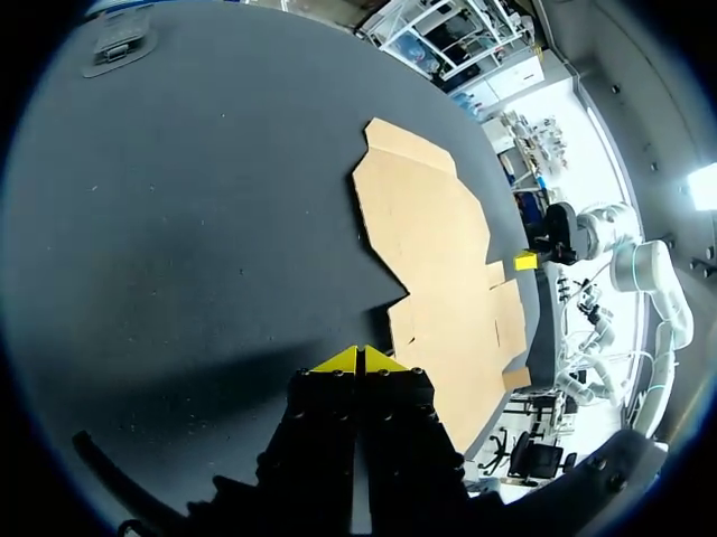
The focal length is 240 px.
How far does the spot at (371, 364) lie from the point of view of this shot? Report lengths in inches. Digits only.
3.5
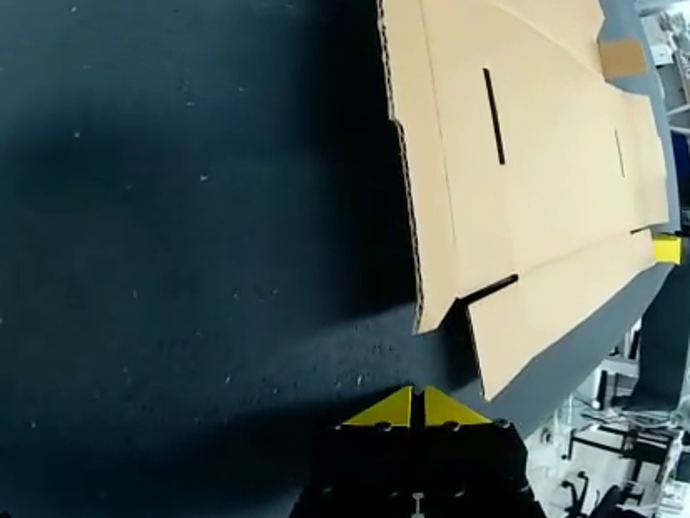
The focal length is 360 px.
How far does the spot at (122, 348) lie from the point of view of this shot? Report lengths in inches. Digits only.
2.7
